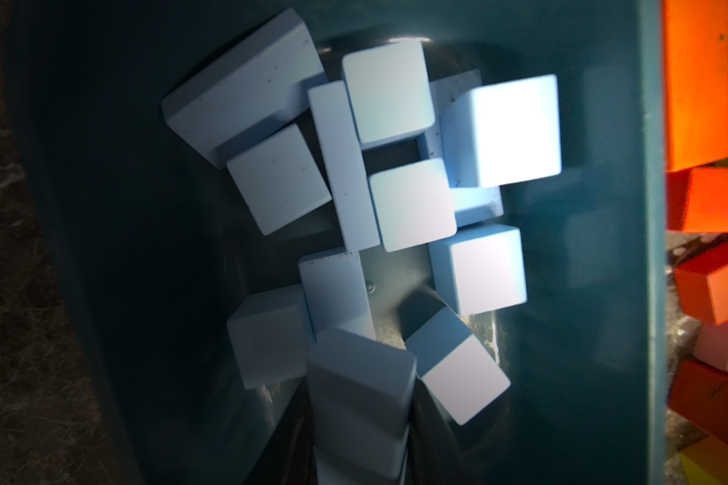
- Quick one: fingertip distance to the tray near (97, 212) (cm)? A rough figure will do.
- 10 cm
